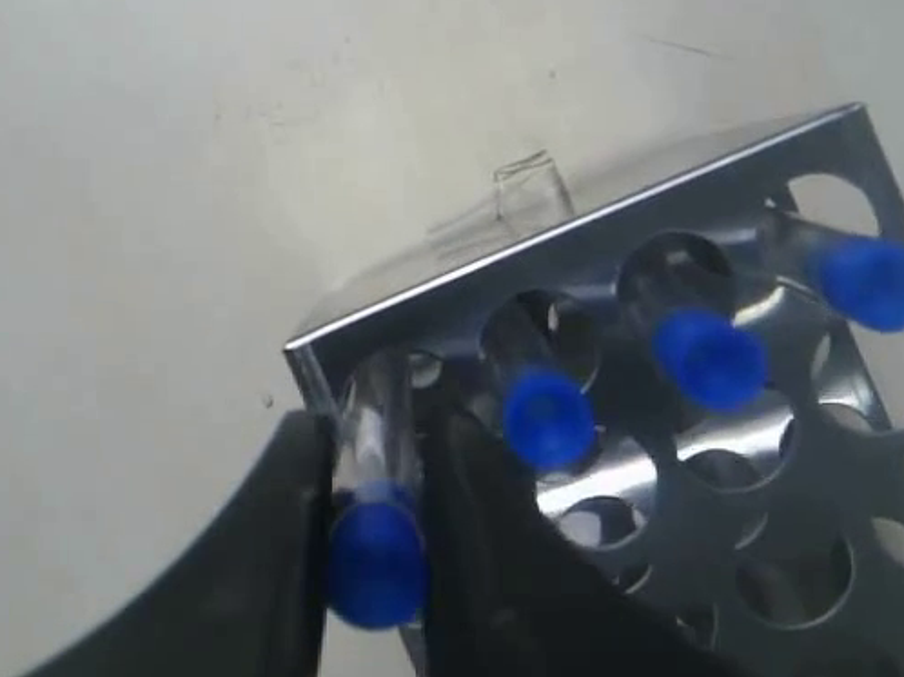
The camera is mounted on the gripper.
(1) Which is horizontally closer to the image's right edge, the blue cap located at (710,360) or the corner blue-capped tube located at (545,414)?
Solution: the blue cap
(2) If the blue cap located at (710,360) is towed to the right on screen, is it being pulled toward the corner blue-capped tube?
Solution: no
